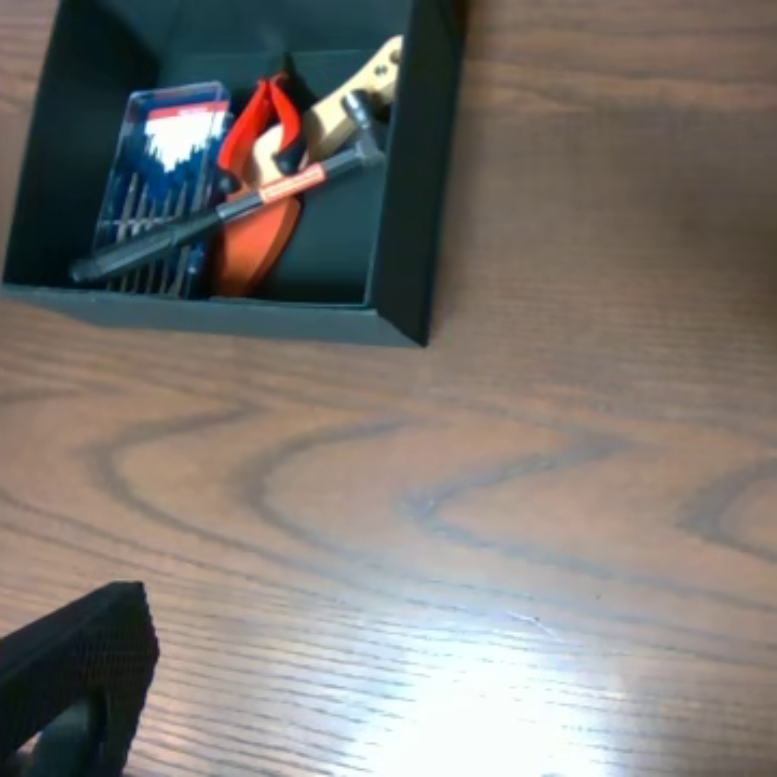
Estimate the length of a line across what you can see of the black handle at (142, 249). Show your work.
Physical size ≈ 8.0 cm
Edges: (72, 276), (221, 220)
Size in pixels = √((221 - 72)² + (276 - 220)²) = 159 px
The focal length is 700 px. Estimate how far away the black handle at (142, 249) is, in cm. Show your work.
Depth = focal length · physical size / size in pixels = 700 · 8.0 / 159 = 35.2 cm
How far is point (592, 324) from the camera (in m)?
0.357
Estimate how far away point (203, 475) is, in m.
0.382
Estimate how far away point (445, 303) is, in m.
0.374
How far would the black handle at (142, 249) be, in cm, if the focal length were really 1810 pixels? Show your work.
Depth = focal length · physical size / size in pixels = 1810 · 8.0 / 159 = 91.1 cm
